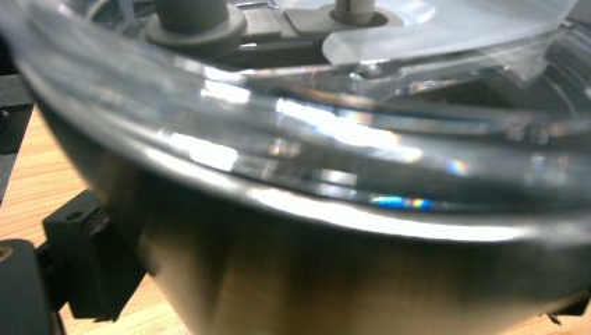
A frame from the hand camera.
**Quick one: depth of the surface at (166, 306)? Answer in a sentence.**
Seen from the camera, the surface at (166, 306) lies at a depth of 6.4 inches.

**Estimate the distance between the camera and the surface at (9, 211). Answer in a sentence.**
The surface at (9, 211) lies at roughly 7.7 inches from the camera.

**Checking: how far is the surface at (27, 182) from my camera right now? Answer in a sentence.**
The camera sees the surface at (27, 182) at a depth of 8.4 inches.

**In this picture, how far from the camera is the surface at (9, 218)? Answer in a sentence.**
In camera coordinates, the surface at (9, 218) has a depth of 7.6 inches.

**nearer the camera? the surface at (13, 130) or the surface at (32, 219)
Answer in a sentence.**
Of the surface at (13, 130) and the surface at (32, 219), the one in front from the camera's view is the surface at (32, 219).

